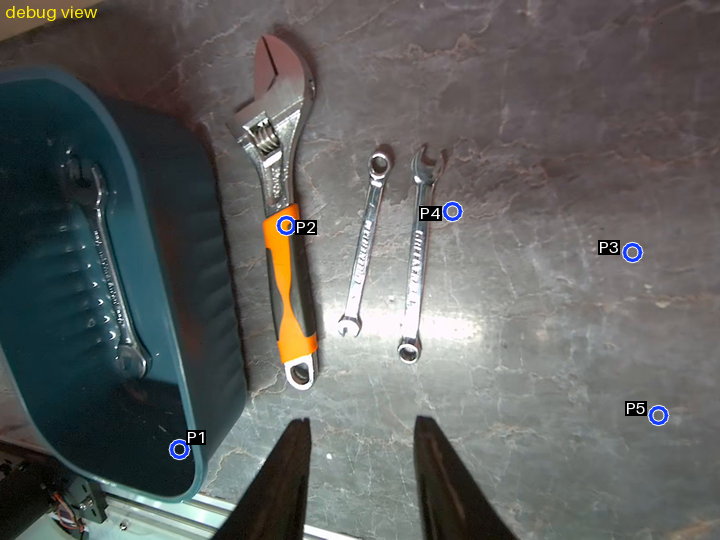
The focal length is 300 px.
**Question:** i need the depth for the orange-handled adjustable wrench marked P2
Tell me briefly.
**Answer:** 7.1 inches, roughly.

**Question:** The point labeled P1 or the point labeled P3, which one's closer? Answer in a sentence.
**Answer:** It's the point labeled P3.

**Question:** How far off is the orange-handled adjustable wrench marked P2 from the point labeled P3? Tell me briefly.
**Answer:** ~7.0 inches

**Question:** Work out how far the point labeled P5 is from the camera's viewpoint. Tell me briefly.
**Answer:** Somewhere near 6.5 inches.

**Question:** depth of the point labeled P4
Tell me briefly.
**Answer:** About 6.5 inches from the camera.

